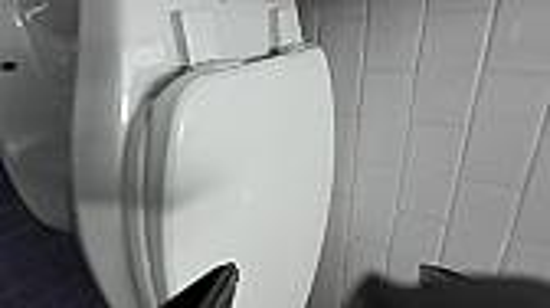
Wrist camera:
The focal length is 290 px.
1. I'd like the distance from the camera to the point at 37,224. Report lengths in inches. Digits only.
20.9
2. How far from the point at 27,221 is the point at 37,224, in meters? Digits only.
0.018
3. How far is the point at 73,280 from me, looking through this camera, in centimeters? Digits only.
60.4
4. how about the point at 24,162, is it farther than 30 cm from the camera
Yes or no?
yes
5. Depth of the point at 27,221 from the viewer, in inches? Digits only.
20.4
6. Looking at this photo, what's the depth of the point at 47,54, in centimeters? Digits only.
47.5
